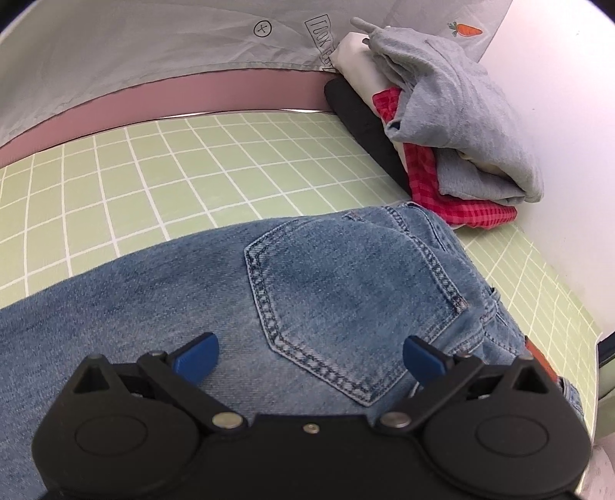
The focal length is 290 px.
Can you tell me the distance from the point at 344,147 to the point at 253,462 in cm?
40.1

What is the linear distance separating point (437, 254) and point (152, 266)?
0.216 m

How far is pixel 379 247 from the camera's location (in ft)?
0.687

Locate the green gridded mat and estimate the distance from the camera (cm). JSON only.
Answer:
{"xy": [161, 173], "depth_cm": 23.0}

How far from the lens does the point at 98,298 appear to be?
13.2cm

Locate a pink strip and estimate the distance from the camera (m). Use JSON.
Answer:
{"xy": [191, 100], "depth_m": 0.301}

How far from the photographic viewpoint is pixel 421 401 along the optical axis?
6.2 centimetres

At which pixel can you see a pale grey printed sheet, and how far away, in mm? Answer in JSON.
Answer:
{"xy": [134, 50], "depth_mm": 206}

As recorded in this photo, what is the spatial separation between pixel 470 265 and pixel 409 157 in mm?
147

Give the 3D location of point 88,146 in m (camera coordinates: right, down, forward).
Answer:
(-0.242, -0.129, 0.216)

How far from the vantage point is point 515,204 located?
36.1 cm

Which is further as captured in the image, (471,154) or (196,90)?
(196,90)

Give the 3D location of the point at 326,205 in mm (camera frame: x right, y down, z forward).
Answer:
(11, -60, 280)

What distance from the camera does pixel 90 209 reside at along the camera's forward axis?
17.8cm

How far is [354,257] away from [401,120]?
14.0cm

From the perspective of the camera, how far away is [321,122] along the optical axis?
0.418 metres

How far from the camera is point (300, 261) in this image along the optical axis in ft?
0.616

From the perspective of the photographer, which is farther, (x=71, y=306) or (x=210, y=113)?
(x=210, y=113)

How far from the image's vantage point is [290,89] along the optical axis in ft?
1.280
